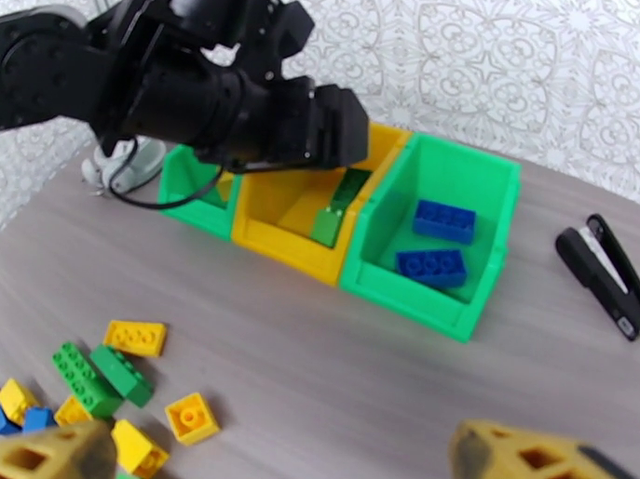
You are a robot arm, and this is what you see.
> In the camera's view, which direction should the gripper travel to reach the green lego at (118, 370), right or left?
left
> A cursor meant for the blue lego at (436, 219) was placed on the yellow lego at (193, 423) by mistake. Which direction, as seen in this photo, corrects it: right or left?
right
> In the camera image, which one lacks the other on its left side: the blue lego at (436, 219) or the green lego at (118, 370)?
the green lego
